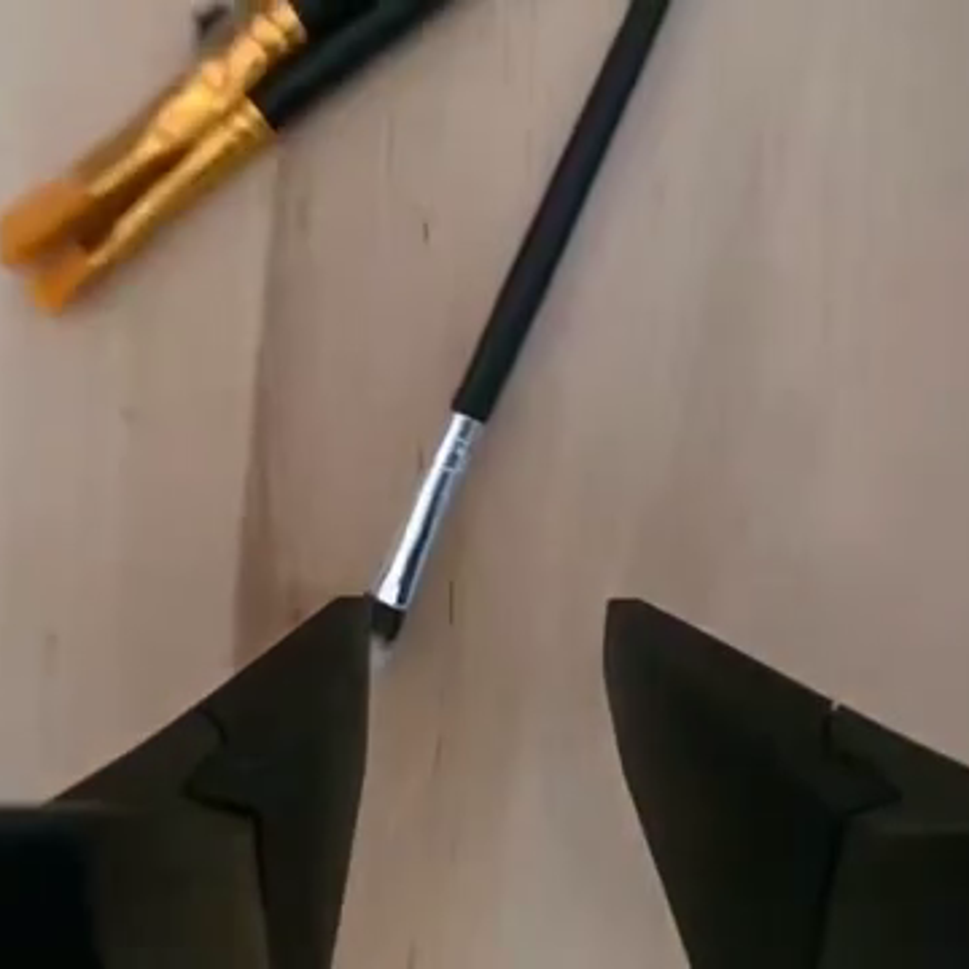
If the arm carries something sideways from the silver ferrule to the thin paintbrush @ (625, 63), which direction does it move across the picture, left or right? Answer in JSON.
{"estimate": "right"}
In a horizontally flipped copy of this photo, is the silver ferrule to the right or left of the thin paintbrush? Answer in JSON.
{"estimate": "right"}
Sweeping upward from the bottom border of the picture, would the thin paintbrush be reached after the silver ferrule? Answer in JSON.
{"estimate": "yes"}
